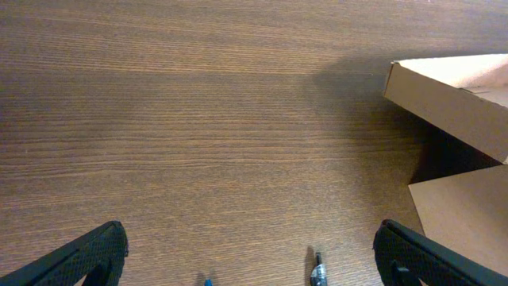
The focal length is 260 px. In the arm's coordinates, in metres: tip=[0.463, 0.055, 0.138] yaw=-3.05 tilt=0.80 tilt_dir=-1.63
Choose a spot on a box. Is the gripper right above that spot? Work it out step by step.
Box: pixel (450, 90)
Going straight down, the gripper lands at: (227, 233)
Gap right in the picture: about 0.179 m
Gap up in the picture: about 0.115 m
Picture right, in the arm's axes = (cos(yaw), sin(yaw)) = (cos(-3.05), sin(-3.05)) = (-0.996, -0.091)
Picture up, in the arm's axes = (-sin(yaw), cos(yaw)) = (0.091, -0.996)
Move = gap right * picture right + gap up * picture up = 0.179 * (-0.996, -0.091) + 0.115 * (0.091, -0.996) = (-0.168, -0.131) m
New position = tip + move = (0.463, 0.055) + (-0.168, -0.131) = (0.295, -0.076) m
Length of the move = sqrt((-0.168)^2 + (-0.131)^2) = 0.213 m
Lined up (within 0.02 m)? 0.213 >= 0.02, so no
